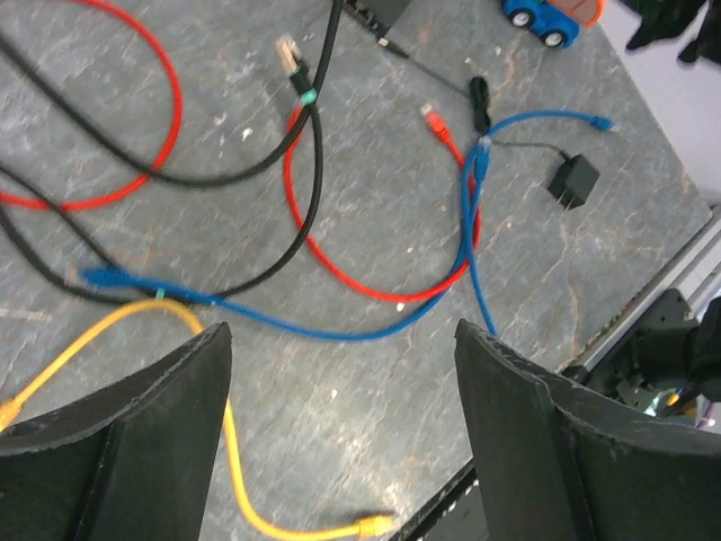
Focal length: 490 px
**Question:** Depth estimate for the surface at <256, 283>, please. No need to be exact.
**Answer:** 39 centimetres.

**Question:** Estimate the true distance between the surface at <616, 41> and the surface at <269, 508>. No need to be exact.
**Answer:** 68 centimetres.

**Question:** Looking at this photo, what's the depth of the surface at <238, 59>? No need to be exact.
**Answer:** 43 centimetres.

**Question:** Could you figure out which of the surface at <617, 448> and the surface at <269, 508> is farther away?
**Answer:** The surface at <269, 508>.

